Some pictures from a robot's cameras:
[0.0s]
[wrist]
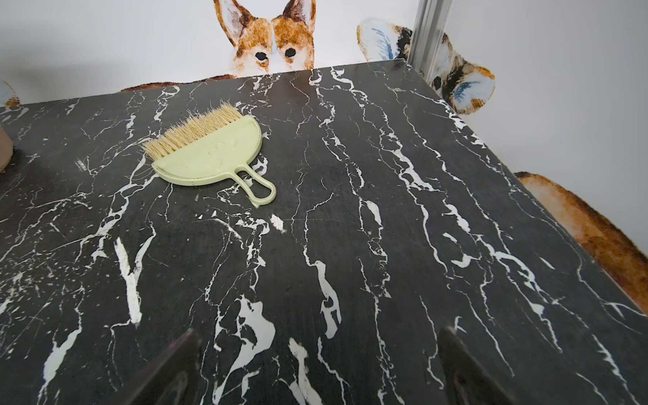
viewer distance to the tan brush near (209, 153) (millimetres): 258
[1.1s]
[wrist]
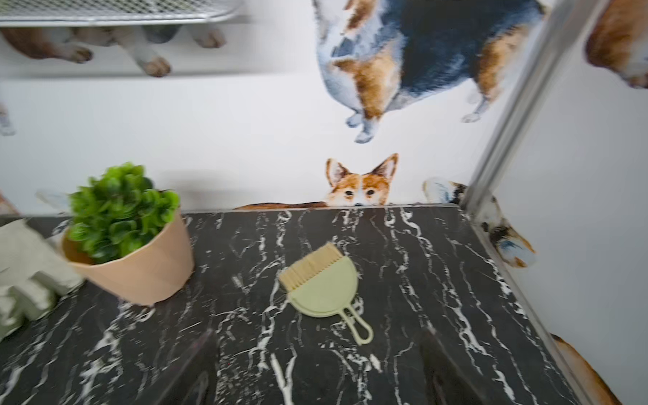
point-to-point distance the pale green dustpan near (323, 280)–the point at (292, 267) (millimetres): 56
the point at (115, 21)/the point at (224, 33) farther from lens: point at (224, 33)
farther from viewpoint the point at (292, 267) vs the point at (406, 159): point at (406, 159)
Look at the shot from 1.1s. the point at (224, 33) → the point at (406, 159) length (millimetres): 369
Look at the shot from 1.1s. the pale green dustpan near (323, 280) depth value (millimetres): 391
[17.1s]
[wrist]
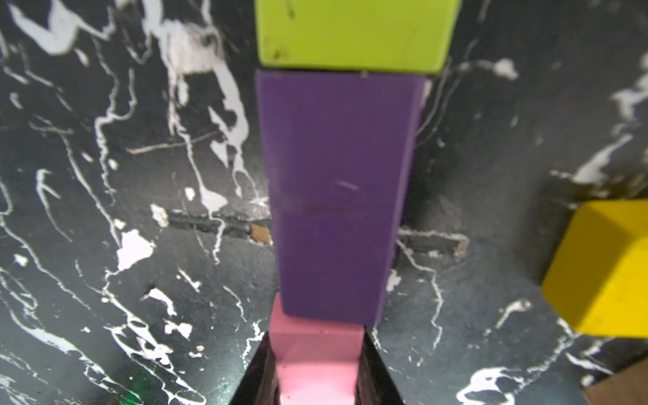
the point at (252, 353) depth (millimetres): 109
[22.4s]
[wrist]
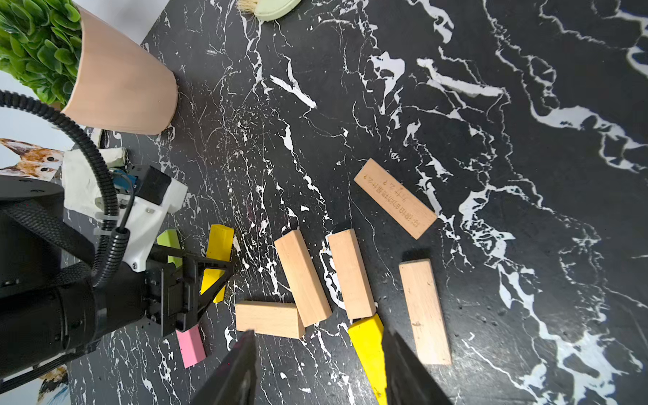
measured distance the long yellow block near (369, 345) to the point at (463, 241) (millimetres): 117
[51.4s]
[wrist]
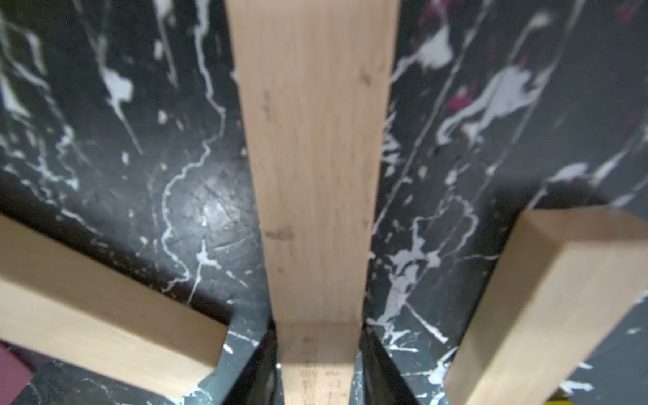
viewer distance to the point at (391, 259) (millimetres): 76
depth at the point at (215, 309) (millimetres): 87
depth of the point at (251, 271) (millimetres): 78
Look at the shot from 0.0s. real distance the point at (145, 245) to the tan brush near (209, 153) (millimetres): 104
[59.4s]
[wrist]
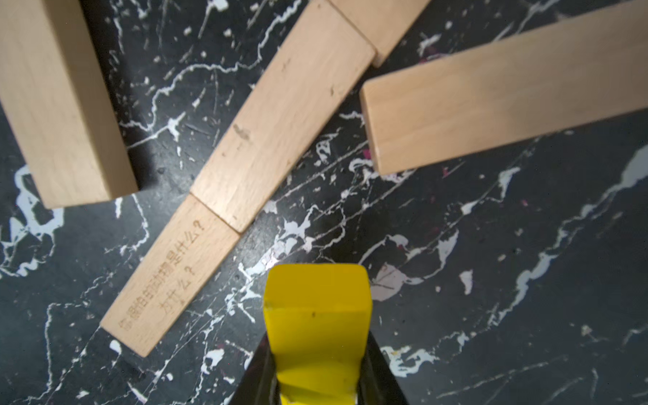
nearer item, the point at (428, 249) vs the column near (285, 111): column near (285, 111)
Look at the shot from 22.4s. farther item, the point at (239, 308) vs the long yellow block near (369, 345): point at (239, 308)
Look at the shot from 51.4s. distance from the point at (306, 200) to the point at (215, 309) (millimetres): 63
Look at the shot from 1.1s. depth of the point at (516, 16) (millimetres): 349
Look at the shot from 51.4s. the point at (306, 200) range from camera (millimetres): 49
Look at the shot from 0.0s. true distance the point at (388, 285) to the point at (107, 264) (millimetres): 222
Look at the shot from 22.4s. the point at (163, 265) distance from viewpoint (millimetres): 218
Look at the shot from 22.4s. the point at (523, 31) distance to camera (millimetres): 188
